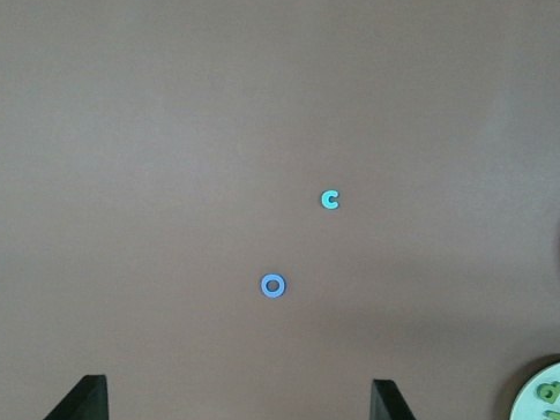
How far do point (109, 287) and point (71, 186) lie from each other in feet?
0.506

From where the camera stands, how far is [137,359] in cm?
63.2

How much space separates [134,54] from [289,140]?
0.245 m

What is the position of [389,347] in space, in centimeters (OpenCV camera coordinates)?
(15.5, 19.6, 62.7)

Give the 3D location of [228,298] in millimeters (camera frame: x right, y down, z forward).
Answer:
(-74, 126, 629)

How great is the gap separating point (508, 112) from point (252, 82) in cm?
35.1

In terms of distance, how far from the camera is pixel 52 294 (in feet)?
2.070

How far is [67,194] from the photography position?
0.628 metres

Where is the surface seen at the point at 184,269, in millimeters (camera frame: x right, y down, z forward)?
(-136, 85, 629)

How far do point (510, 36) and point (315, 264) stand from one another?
40.4 centimetres

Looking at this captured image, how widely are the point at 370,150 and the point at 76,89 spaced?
0.417 m

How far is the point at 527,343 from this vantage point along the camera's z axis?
62.5 cm

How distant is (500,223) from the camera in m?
0.622

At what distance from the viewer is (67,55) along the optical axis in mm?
624

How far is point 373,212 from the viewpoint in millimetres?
624

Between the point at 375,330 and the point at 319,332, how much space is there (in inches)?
3.14

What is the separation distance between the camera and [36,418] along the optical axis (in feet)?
2.083

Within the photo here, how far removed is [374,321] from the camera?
2.056 feet
